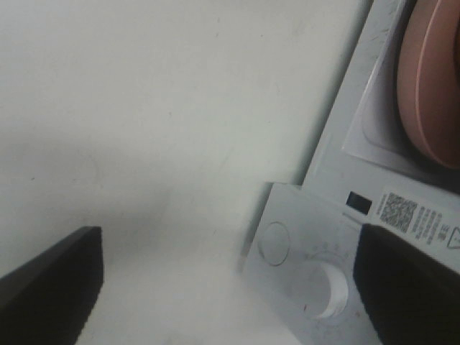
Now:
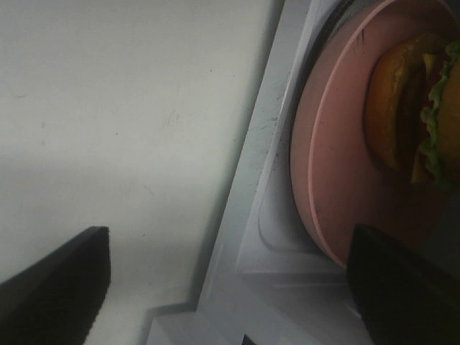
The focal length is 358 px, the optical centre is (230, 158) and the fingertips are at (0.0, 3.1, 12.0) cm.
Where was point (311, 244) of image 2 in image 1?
[403, 146]
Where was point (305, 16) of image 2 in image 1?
out of view
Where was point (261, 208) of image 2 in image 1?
[366, 106]
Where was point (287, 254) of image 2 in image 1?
[383, 149]
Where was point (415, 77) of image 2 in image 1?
out of view
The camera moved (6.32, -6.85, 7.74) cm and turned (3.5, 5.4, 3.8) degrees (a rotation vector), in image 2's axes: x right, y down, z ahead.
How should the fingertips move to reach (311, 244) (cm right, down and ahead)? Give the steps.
Match in image 1: (403, 146)
Lens distortion: small
With the camera's turn undone = (403, 146) rotated by (-3.5, -5.4, -3.8) degrees = (363, 158)
Shift in y = 158 - 244 = -86 px
Pixels from centre = 158 - 158 = 0 px
Depth = (focal length * move down - pixels from centre * move ahead) / shift = (358 * (-6.85) - 0 * 7.74) / (-86) = (-2452.3 - 0) / (-86) = -2452.3 / (-86) = 28.5 cm
Right of the camera = (x - centre x) * depth / focal length = (311 - 230) * 28.5 / 358 = 6.4 cm
Down from the camera = (y - centre y) * depth / focal length = (244 - 158) * 28.5 / 358 = 6.8 cm
Offset = (right, down, depth) - fingertips = (6.4, 6.8, 28.5) - (0.0, 3.1, 12.0) = (6.4, 3.7, 16.5) cm
Is that point where the fingertips would close? no
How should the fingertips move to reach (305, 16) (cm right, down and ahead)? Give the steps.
Match in image 1: out of view, so can't triangulate
Depth by eye: about 23.5 cm
Right of the camera = (x - centre x) * depth / focal length = (305 - 230) * 23.5 / 358 = 4.9 cm
Down from the camera = (y - centre y) * depth / focal length = (16 - 158) * 23.5 / 358 = -9.3 cm
Offset = (right, down, depth) - fingertips = (4.9, -9.3, 23.5) - (0.0, 3.1, 12.0) = (4.9, -12.4, 11.5) cm
Is that point where the fingertips would close? no
